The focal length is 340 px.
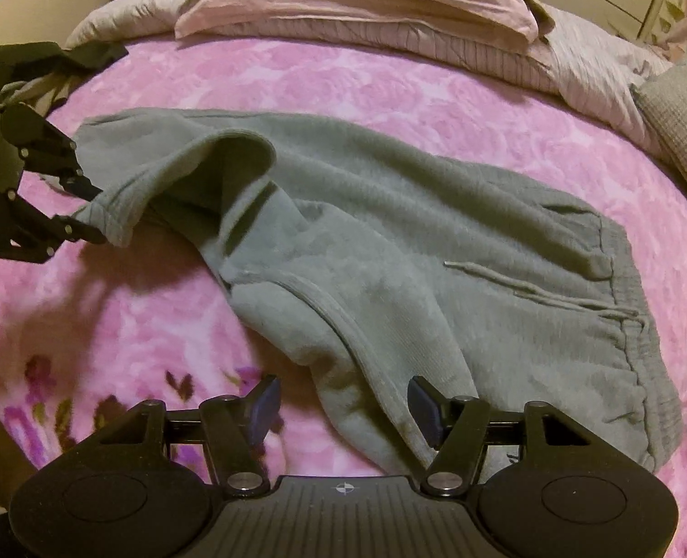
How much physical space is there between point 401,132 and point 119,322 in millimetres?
382

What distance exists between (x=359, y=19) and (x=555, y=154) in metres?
0.395

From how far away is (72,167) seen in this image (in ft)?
0.863

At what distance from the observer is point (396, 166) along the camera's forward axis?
342mm

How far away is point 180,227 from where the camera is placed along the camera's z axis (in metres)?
0.300

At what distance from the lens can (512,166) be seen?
0.390m

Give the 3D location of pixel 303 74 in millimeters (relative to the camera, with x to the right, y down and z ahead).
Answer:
(-61, -331, 484)

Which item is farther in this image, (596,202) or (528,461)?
(596,202)

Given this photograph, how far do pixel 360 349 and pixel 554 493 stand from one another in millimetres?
140

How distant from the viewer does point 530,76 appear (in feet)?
1.537

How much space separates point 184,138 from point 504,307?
1.294 feet

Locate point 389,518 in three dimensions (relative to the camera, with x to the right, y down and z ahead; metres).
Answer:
(0.008, 0.039, 0.047)

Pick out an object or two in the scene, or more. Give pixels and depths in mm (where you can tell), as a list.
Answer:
- pink floral blanket [300, 78]: 477 mm
- grey cushion [678, 132]
- leg cuff [112, 214]: 229 mm
- dark garment [85, 54]

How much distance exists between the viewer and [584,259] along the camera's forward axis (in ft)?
0.967

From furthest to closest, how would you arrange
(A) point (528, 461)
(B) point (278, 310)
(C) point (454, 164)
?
(C) point (454, 164) > (B) point (278, 310) > (A) point (528, 461)

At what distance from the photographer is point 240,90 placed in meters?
0.460

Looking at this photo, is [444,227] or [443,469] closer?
[443,469]

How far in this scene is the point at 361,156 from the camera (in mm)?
350
